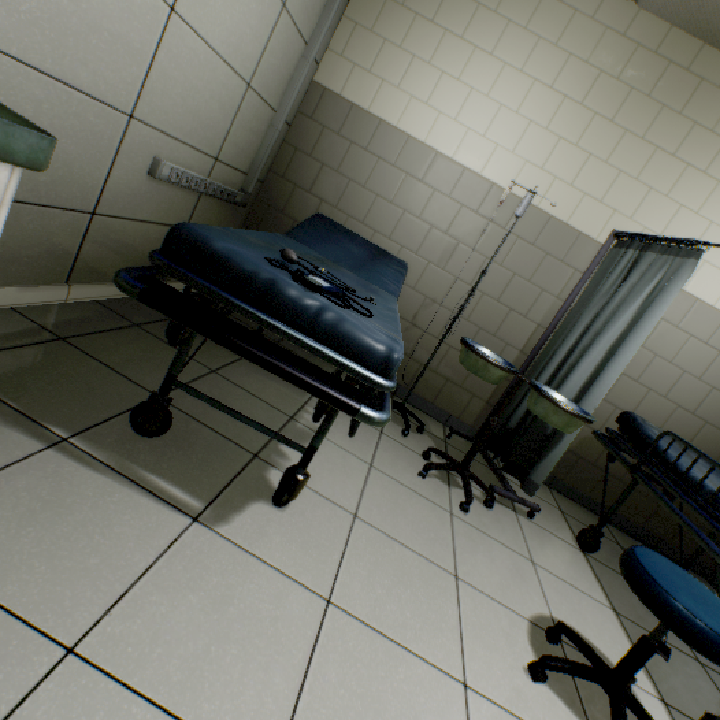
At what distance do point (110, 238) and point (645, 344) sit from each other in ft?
12.2

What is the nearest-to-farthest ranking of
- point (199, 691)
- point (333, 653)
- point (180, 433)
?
point (199, 691) → point (333, 653) → point (180, 433)

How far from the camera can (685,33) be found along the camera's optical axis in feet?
9.50

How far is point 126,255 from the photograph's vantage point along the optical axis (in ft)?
8.26

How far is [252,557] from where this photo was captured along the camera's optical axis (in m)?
1.42

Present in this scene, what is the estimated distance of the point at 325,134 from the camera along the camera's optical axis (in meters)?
3.41

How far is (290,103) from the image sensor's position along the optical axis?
124 inches

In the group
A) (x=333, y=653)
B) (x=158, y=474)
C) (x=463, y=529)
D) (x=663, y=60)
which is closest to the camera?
(x=333, y=653)

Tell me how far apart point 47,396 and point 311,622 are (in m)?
1.20

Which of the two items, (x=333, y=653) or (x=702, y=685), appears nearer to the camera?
(x=333, y=653)

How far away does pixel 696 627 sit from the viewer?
50.7 inches

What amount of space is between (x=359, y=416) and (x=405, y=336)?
2.51 metres

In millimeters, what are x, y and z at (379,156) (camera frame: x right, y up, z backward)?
(159, 1600, -3377)

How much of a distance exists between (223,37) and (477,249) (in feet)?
7.08

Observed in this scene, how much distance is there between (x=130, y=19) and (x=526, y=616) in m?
2.95

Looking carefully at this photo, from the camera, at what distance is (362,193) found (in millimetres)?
3453

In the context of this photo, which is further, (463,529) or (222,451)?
(463,529)

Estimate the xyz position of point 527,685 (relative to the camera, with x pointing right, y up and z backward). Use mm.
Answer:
(583, -1121, -1542)

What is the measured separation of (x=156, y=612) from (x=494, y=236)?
316 centimetres

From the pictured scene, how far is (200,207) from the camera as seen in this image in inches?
115

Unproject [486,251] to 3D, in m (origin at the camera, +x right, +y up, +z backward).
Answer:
(1.00, 0.86, -3.39)

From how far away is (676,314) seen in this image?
3261 mm
